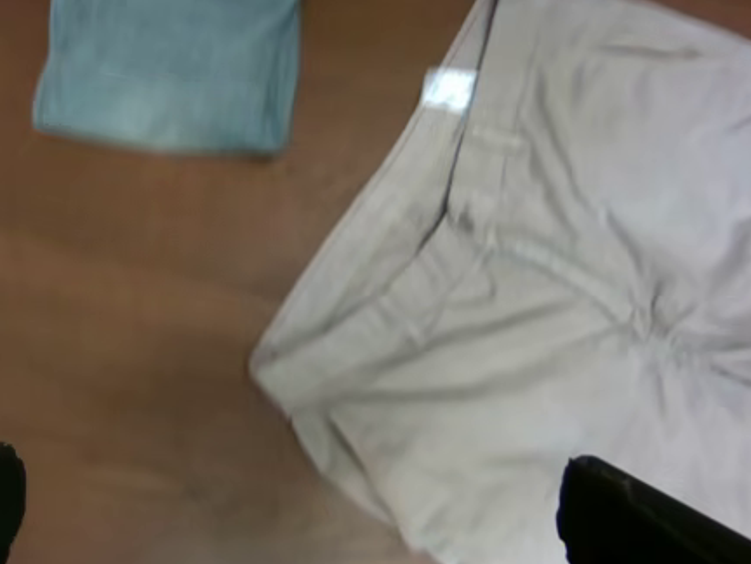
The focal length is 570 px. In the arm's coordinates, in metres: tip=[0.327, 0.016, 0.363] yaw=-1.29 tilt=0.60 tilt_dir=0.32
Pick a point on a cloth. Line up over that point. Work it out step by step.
Cloth: pixel (167, 77)
Where the gripper would land: (306, 383)
Error right in the image ≈ -0.121 m
Error up in the image ≈ 0.256 m
Image right, in the arm's axes = (cos(yaw), sin(yaw)) = (cos(-1.29), sin(-1.29)) = (0.277, -0.961)
Image up, in the arm's axes = (-sin(yaw), cos(yaw)) = (0.961, 0.277)
Move = error right * image right + error up * image up = -0.121 * (0.277, -0.961) + 0.256 * (0.961, 0.277) = (0.212, 0.187) m
New position = tip + move = (0.327, 0.016) + (0.212, 0.187) = (0.539, 0.203) m
Distance to move = sqrt(0.212^2 + 0.187^2) = 0.283 m
Lined up before moving (within 0.02 m)? 0.283 >= 0.02, so no
